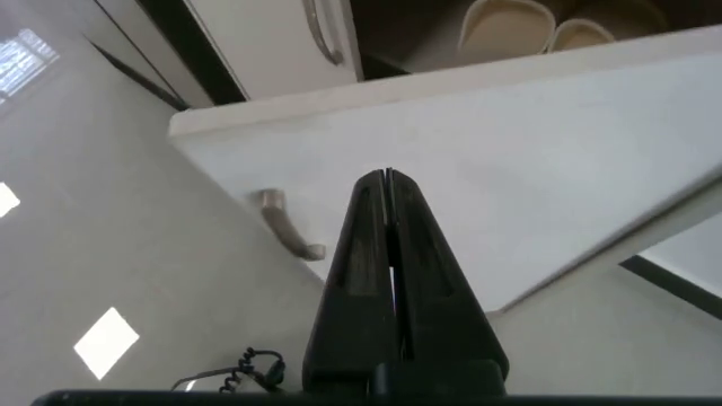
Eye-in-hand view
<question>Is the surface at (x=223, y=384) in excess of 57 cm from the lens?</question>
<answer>yep</answer>
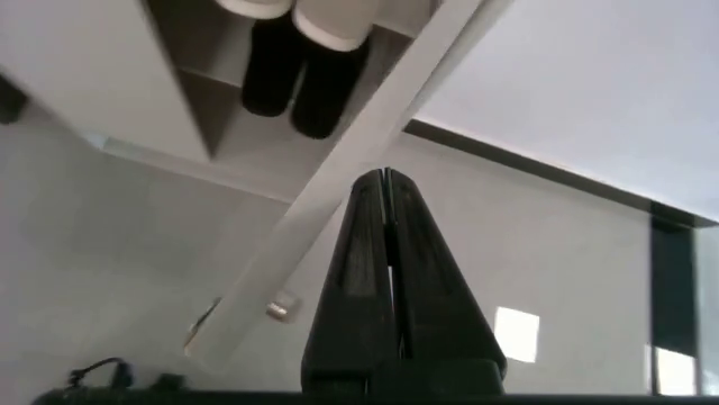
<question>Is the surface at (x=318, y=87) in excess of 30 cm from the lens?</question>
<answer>yep</answer>
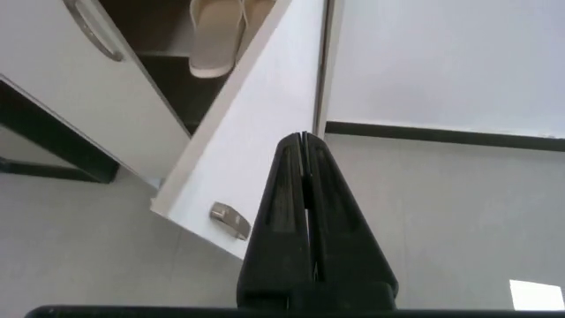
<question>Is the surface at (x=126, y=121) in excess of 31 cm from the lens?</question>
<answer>yep</answer>
